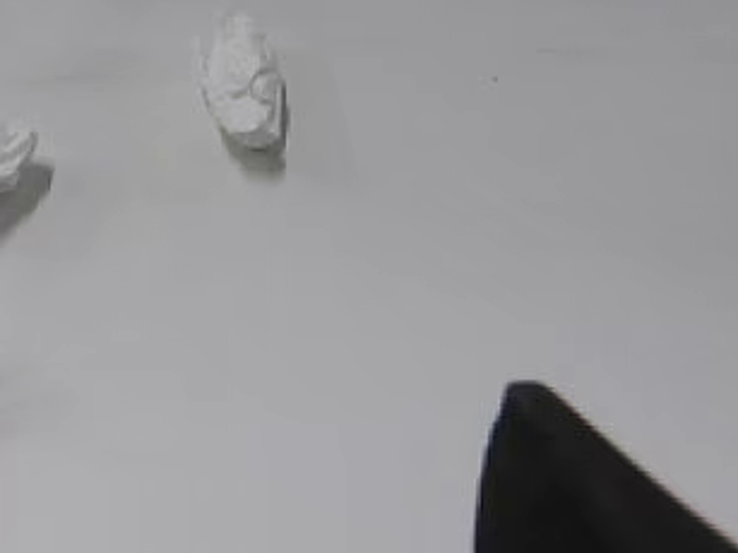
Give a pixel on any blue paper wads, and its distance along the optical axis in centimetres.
not in this picture
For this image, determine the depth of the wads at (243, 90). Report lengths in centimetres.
about 45.2 cm
